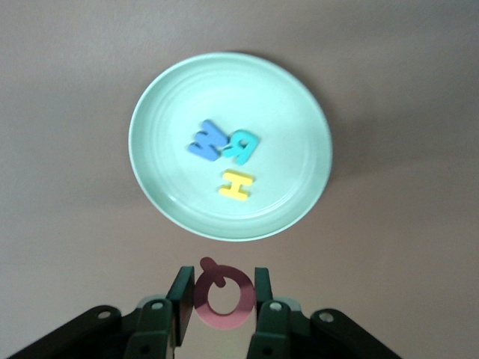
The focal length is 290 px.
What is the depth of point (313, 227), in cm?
34.7
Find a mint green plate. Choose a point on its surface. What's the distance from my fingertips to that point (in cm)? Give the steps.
Where the fingertips would meet: pixel (223, 292), depth ≈ 16.4 cm
Mint green plate: pixel (240, 91), depth ≈ 27.3 cm
Ahead = object depth - fingertip depth = 27.3 - 16.4 = 10.9 cm
Right of the fingertips ≈ 0.9 cm
Down from the fingertips ≈ -14.8 cm
Distance = √(ahead² + right² + down²) = √(10.9² + 0.9² + (-14.8)²) = 18.4 cm
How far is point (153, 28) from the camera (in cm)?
25.9
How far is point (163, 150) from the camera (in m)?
0.310
